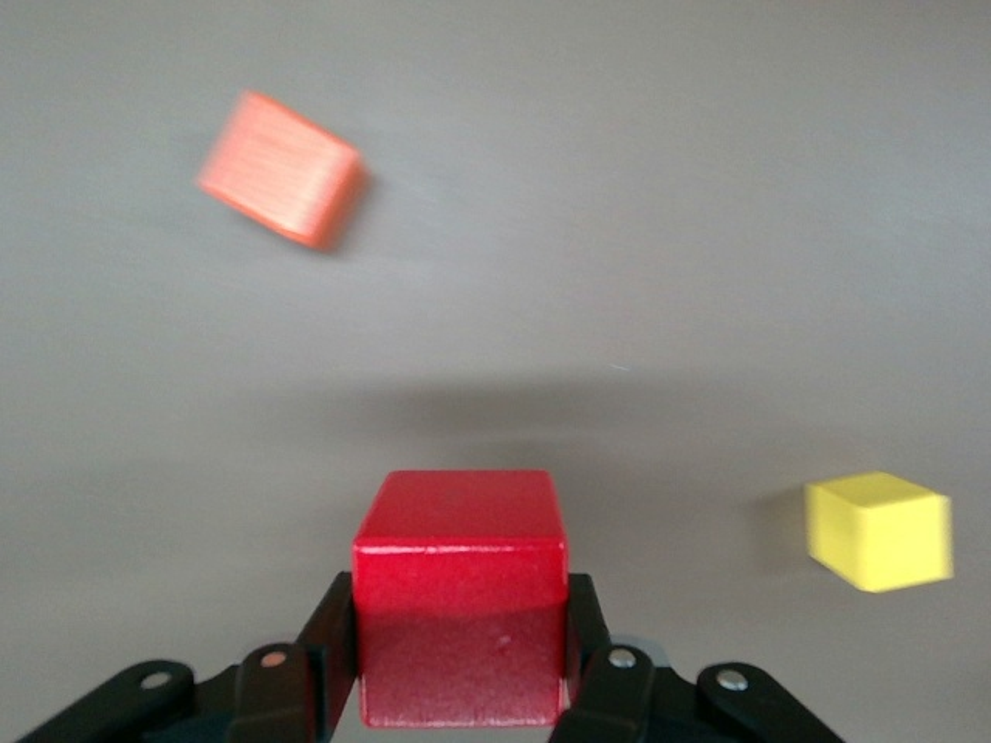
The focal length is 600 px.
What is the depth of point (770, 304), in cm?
34.9
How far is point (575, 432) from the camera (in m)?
0.348
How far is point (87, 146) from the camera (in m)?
0.300
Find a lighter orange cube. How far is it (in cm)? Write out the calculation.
Location: (281, 169)
Edges: (259, 222), (315, 124)
Span in the image = √((315 - 259)² + (222 - 124)²) = 113 px
Physical span ≈ 5.0 cm
Distance from the camera = focal length × physical span / span in the image = 600 × 5.0 / 113 = 26.5 cm
